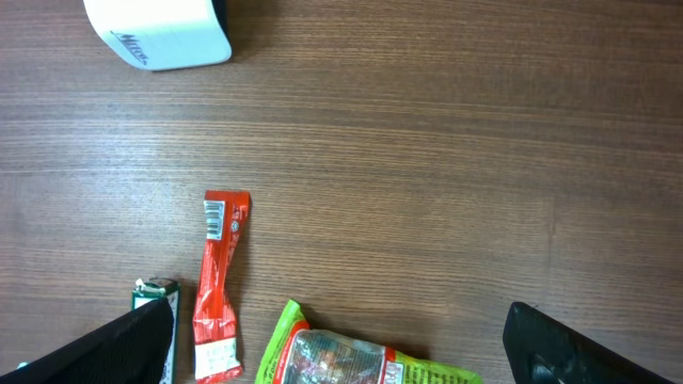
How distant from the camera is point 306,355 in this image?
9.37 inches

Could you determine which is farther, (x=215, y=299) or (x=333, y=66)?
(x=333, y=66)

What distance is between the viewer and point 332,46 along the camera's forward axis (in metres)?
0.291

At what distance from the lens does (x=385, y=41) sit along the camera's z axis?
0.289 meters

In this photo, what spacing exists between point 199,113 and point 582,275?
13.25 inches

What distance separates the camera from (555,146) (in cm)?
27.6

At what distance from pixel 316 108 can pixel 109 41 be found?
0.159 meters

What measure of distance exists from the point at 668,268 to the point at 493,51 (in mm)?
217

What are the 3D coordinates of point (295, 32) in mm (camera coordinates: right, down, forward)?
(-37, -135, 293)

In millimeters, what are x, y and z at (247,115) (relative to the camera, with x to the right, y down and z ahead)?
(-76, -63, 290)

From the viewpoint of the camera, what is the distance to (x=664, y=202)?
0.270 meters

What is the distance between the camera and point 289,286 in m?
0.278

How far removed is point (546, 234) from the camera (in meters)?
0.272

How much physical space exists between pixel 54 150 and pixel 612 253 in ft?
1.534

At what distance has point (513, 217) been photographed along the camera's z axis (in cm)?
27.4

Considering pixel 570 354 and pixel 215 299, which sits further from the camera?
pixel 215 299
